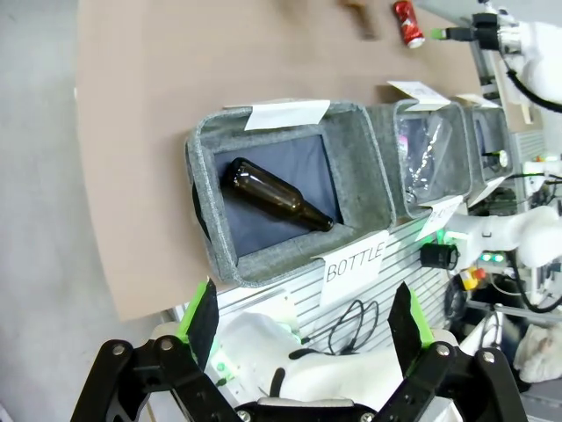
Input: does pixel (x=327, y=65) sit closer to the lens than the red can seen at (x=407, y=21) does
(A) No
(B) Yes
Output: B
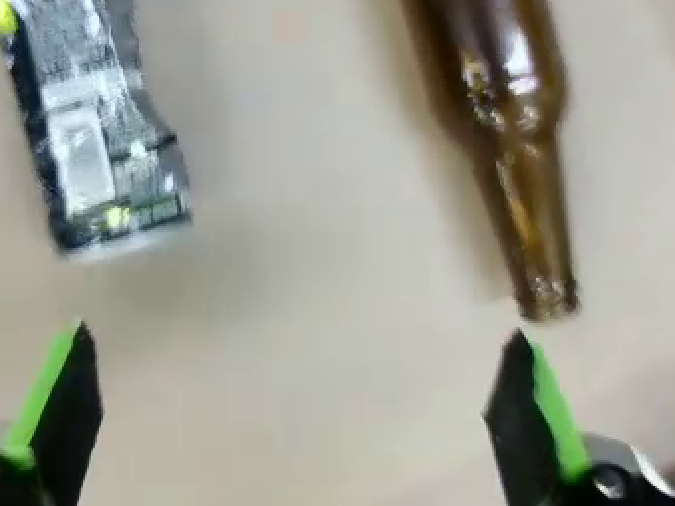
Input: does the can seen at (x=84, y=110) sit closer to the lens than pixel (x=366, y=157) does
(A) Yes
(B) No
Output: A
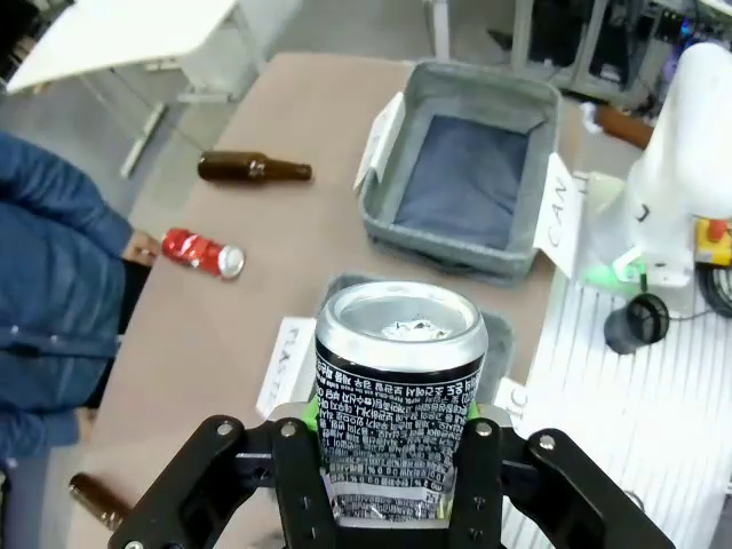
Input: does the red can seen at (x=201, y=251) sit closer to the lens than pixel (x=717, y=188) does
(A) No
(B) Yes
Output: A
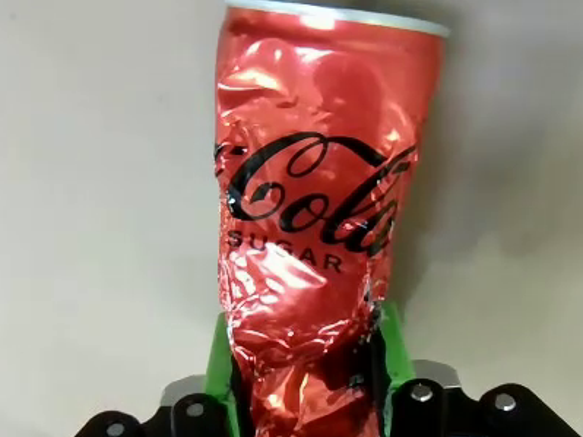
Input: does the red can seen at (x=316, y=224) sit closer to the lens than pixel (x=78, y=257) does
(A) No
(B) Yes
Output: B
